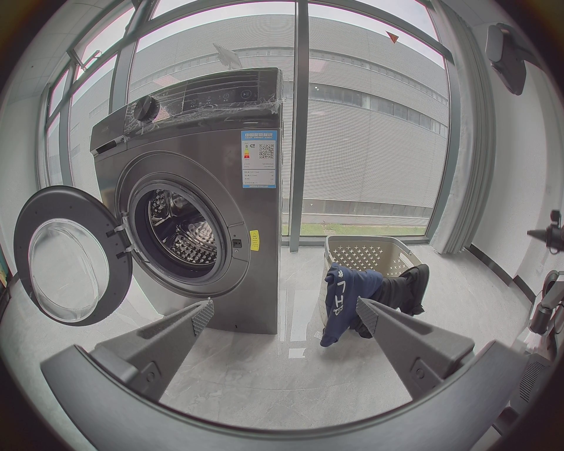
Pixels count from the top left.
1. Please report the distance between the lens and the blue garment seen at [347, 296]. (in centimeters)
41
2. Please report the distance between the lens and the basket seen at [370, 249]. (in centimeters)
66
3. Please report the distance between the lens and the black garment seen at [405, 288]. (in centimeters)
41
